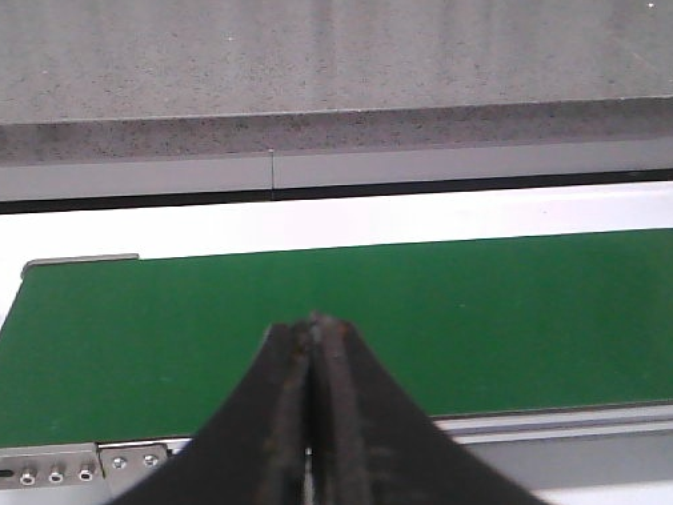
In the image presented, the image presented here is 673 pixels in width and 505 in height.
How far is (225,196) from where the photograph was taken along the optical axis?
628 mm

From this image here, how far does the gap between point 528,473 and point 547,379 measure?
0.237 feet

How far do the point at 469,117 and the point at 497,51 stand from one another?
138 mm

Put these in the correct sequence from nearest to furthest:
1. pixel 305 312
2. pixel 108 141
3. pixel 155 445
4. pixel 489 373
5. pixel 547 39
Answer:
pixel 155 445, pixel 489 373, pixel 305 312, pixel 108 141, pixel 547 39

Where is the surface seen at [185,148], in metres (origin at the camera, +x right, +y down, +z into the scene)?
(-0.136, -0.094, 0.582)

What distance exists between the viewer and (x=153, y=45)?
68.8cm

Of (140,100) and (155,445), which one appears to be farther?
(140,100)

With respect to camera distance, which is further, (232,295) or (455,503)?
(232,295)

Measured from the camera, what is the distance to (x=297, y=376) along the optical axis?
0.10m

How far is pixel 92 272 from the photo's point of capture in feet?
1.43

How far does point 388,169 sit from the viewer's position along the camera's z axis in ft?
2.05

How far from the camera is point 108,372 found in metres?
0.37

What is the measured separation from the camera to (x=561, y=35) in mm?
718

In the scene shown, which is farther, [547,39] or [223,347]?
[547,39]

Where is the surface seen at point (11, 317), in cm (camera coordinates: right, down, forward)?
(-20.2, 4.0, 40.2)

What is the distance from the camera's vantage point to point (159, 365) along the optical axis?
373 mm

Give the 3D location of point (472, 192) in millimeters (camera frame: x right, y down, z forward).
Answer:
(132, -59, 643)

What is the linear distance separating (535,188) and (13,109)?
0.49 m

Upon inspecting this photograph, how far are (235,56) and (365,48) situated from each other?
0.455ft

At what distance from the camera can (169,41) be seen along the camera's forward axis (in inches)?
27.53

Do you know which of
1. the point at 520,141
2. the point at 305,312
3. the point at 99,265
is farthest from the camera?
the point at 520,141

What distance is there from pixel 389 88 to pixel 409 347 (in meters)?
0.30

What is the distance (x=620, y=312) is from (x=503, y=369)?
0.09 m
